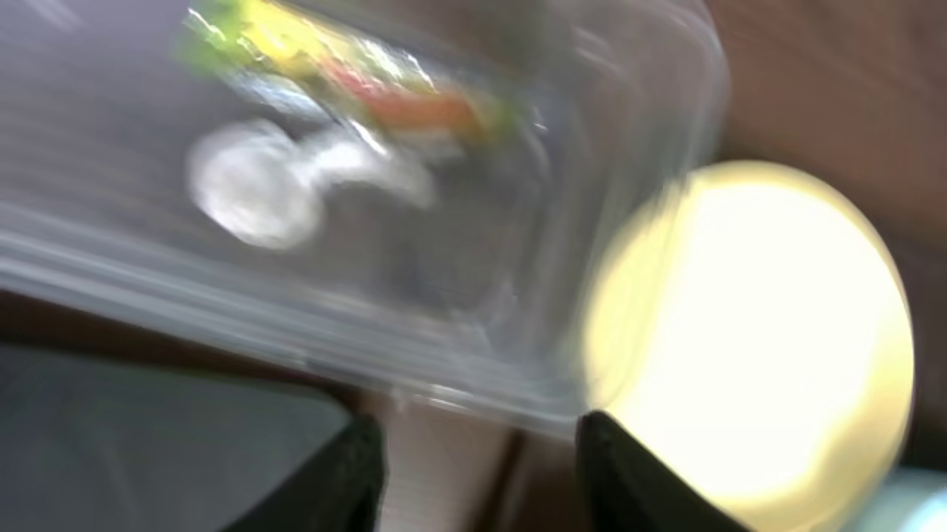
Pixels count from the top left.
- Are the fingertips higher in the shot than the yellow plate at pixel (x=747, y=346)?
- No.
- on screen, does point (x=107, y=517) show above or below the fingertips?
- Below.
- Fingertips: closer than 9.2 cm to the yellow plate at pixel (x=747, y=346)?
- No.
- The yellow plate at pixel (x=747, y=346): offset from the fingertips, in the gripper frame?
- 14.6 cm right / 7.9 cm down / 14.1 cm forward.
